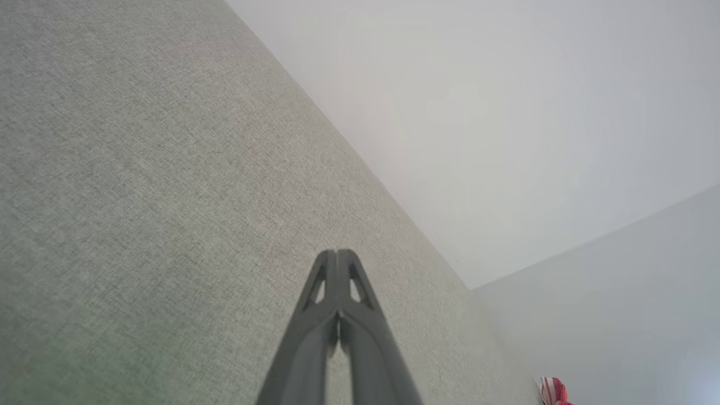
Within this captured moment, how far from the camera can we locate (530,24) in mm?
548

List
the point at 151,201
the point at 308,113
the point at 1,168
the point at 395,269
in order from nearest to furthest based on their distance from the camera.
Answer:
1. the point at 1,168
2. the point at 151,201
3. the point at 395,269
4. the point at 308,113

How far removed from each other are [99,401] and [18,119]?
0.133m

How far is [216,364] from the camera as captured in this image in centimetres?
15.2

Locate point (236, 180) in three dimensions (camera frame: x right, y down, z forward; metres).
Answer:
(-0.087, -0.016, 0.230)

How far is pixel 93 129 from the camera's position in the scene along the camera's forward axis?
167mm

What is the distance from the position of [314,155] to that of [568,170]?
21.13 inches

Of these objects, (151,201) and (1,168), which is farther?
(151,201)

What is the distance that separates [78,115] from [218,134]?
89mm

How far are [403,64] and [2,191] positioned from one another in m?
0.577

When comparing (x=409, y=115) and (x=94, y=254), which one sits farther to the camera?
(x=409, y=115)

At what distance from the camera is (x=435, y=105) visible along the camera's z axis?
0.626 metres

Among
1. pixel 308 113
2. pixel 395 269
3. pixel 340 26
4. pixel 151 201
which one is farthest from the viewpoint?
pixel 340 26

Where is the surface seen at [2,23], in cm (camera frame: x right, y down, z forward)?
(-19.1, -9.7, 16.2)

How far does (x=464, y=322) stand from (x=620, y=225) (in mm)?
497

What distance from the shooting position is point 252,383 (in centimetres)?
16.1

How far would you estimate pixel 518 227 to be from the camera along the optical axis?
71.6 cm

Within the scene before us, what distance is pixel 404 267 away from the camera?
14.09 inches

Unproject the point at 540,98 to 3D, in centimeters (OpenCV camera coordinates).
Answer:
(31.4, -18.1, 59.8)

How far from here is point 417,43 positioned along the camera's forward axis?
22.96 inches

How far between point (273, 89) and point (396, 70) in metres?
0.302

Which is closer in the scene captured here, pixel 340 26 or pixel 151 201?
pixel 151 201

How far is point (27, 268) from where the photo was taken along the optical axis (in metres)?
0.116
